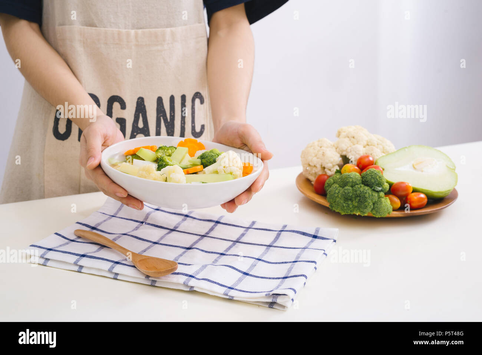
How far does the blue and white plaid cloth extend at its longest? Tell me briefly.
Roughly 42.5 cm.
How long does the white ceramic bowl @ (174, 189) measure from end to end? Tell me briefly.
Looks like 20.7 cm.
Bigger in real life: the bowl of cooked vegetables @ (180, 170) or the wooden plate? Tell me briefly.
The wooden plate, at its longest.
